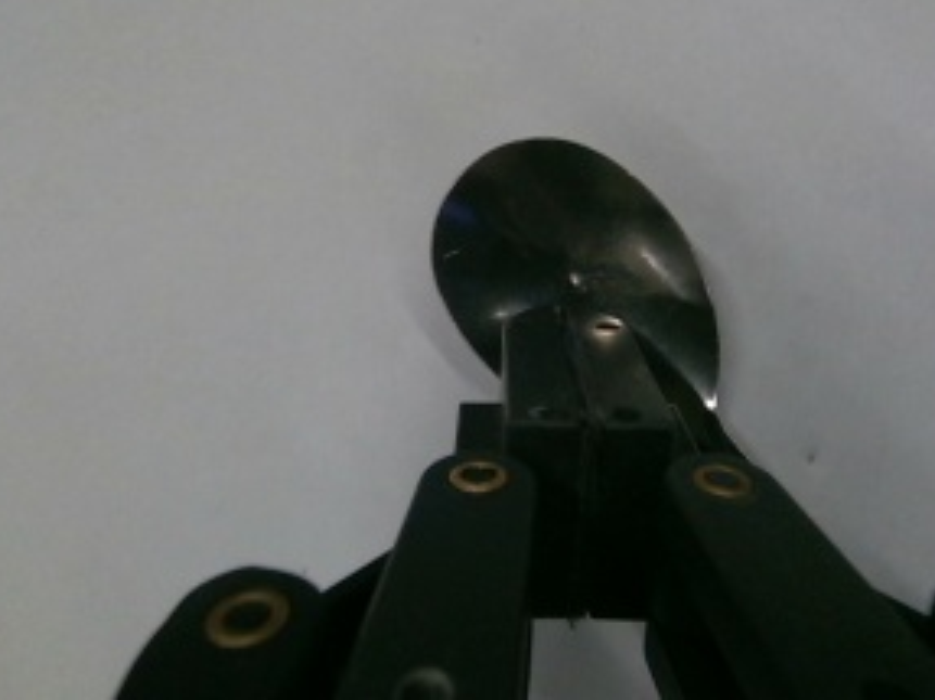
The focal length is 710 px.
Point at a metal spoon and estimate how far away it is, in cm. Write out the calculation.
Position in the image: (575, 262)
Opposite edges: (435, 239), (702, 284)
Size in the image = √((702 - 435)² + (284 - 239)²) = 271 px
Actual size ≈ 3.8 cm
Distance = focal length · actual size / size in the image = 710 · 3.8 / 271 = 10.0 cm
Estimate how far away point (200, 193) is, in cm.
13.3
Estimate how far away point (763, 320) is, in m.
0.111
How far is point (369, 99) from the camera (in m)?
0.136
